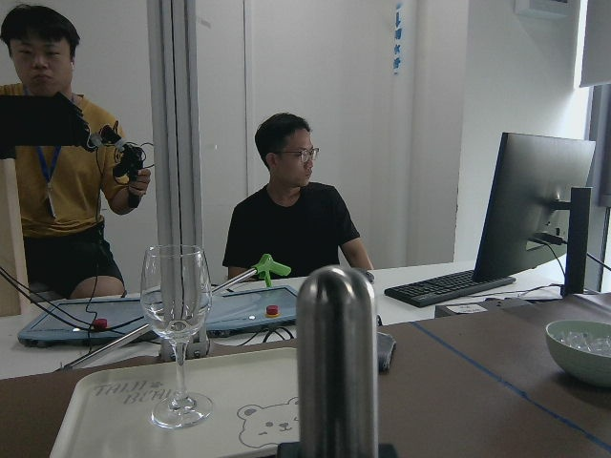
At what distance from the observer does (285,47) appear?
8.718ft

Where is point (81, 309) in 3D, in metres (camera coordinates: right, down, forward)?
(-0.557, 0.194, 1.102)

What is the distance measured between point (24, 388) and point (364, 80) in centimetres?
268.0

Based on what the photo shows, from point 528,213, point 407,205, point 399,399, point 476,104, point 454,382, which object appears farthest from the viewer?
point 407,205

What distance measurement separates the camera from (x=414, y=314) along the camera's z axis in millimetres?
1152

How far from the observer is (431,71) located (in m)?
2.485

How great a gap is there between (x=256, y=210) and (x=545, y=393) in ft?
4.052

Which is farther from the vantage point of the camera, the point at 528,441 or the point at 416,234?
the point at 416,234

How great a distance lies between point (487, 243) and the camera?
92.9cm

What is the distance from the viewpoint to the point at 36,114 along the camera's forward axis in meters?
1.087

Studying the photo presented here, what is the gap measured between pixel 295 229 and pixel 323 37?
5.246 ft

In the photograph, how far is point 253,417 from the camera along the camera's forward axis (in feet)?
1.693

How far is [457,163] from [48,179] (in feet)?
6.217

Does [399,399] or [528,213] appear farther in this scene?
[528,213]

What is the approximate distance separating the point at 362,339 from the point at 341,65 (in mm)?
2893

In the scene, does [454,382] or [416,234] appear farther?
[416,234]

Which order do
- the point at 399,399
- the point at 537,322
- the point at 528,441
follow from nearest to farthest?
the point at 528,441 → the point at 399,399 → the point at 537,322

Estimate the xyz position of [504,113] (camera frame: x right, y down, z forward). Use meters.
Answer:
(1.076, -0.643, 2.407)

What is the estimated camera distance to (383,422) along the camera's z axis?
508mm

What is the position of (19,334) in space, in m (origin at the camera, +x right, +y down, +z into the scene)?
(-0.615, 0.221, 0.950)

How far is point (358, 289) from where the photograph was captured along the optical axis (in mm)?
120

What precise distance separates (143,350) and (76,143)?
579mm

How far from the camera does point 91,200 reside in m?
1.681
